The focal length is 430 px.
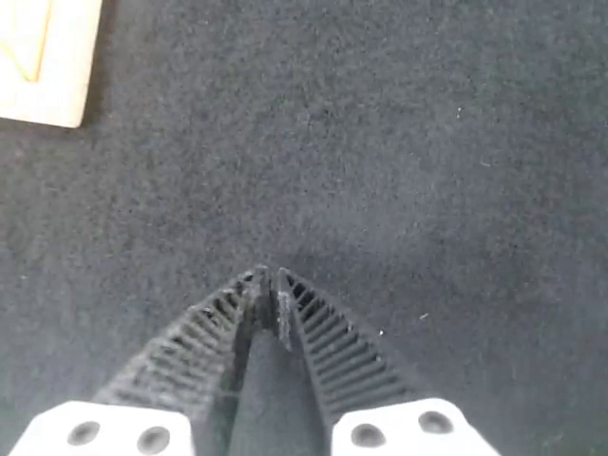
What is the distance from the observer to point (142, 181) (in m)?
0.142

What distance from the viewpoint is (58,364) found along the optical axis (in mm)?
139

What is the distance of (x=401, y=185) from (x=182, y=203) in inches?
2.87

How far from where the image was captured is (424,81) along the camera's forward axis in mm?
146

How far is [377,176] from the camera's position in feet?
0.473

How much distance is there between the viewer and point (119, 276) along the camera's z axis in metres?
0.141

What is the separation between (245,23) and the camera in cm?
14.5

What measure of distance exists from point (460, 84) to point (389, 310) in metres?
0.080

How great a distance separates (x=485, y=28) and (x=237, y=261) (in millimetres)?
113

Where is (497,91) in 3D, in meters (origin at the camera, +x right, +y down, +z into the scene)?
(0.067, -0.044, 0.147)

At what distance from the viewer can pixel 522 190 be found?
0.478 ft

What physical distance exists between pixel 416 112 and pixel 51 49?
0.121 metres

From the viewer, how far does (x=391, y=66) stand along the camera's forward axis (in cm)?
14.6

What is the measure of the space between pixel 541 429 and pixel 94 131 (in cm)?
17.7

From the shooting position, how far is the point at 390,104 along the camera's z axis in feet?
0.477

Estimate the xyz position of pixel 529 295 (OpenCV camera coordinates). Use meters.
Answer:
(0.077, 0.025, 0.144)

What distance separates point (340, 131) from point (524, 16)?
73mm

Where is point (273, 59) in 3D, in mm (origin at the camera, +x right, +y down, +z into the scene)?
(-8, -54, 145)
